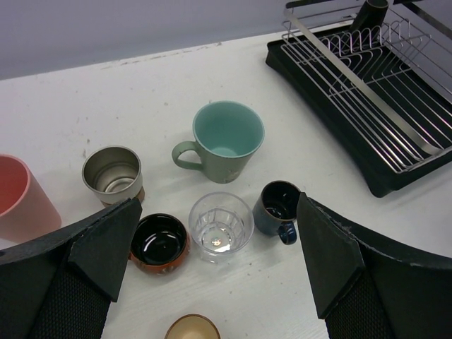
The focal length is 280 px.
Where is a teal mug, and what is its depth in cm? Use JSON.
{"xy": [228, 130], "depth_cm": 46.5}
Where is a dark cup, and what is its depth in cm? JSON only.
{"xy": [275, 207], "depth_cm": 44.8}
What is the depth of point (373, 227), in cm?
46.7
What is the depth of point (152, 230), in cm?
38.8
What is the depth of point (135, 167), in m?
0.413
